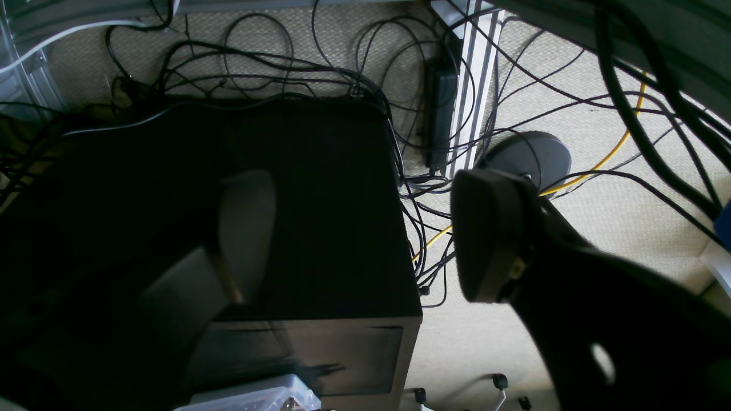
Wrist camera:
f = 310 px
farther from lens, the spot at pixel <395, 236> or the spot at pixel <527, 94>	The spot at pixel <527, 94>.
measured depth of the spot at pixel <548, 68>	62.1 centimetres.
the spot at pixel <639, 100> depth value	67.0 centimetres.
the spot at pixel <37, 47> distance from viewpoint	49.7 centimetres.
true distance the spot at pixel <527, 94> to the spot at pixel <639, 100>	25.9 centimetres.
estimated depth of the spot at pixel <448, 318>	118.5 centimetres.
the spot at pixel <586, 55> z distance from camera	60.3 centimetres.
